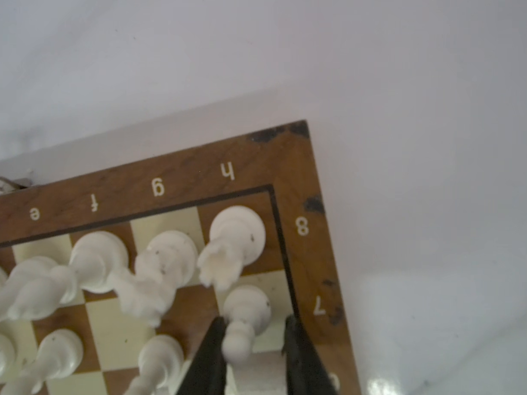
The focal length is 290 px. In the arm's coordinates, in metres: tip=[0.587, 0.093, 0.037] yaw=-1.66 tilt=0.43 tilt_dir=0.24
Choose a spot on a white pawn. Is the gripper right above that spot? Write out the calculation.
White pawn: pixel (247, 306)
Going straight down, the gripper lands at: (250, 333)
Error right in the picture ≈ -0.001 m
Error up in the picture ≈ 0.009 m
Picture right, in the arm's axes = (cos(yaw), sin(yaw)) = (cos(-1.66), sin(-1.66)) = (-0.089, -0.996)
Picture up, in the arm's axes = (-sin(yaw), cos(yaw)) = (0.996, -0.089)
Move = error right · picture right + error up · picture up = -0.001 · (-0.089, -0.996) + 0.009 · (0.996, -0.089) = (0.009, 0.000) m
New position = tip + move = (0.587, 0.093) + (0.009, 0.000) = (0.596, 0.093) m
Length of the move = √(0.009² + 0.000²) = 0.009 m
Lined up (within 0.02 m)? 0.009 < 0.02, so yes
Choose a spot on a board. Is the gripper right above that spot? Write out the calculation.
Board: pixel (302, 157)
Going straight down, the gripper lands at: (250, 333)
Error right in the picture ≈ 0.016 m
Error up in the picture ≈ 0.054 m
Picture right, in the arm's axes = (cos(yaw), sin(yaw)) = (cos(-1.66), sin(-1.66)) = (-0.089, -0.996)
Picture up, in the arm's axes = (-sin(yaw), cos(yaw)) = (0.996, -0.089)
Move = error right · picture right + error up · picture up = 0.016 · (-0.089, -0.996) + 0.054 · (0.996, -0.089) = (0.052, -0.021) m
New position = tip + move = (0.587, 0.093) + (0.052, -0.021) = (0.639, 0.072) m
Length of the move = √(0.052² + (-0.021)²) = 0.056 m
Lined up (within 0.02 m)? 0.056 ≥ 0.02, so no
